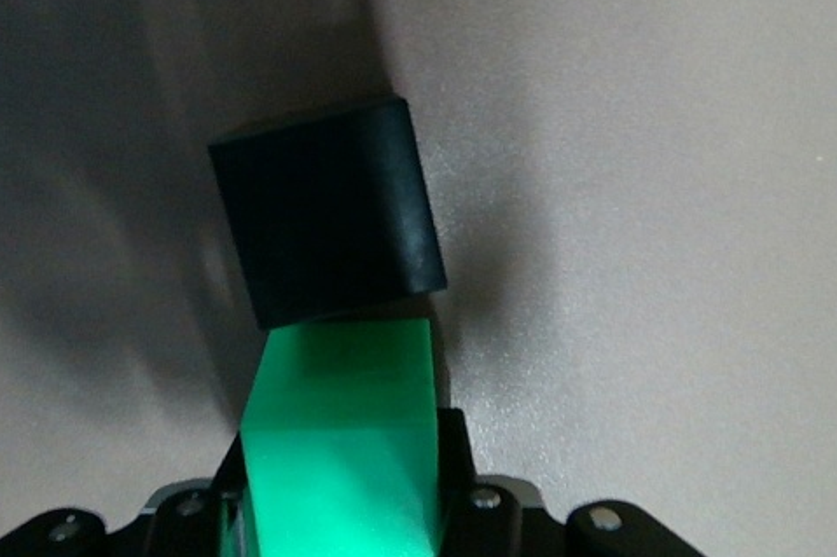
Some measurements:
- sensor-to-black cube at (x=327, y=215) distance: 12.7 centimeters
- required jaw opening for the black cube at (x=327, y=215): 3.7 centimeters
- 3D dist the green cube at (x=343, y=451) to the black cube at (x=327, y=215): 4.4 centimeters
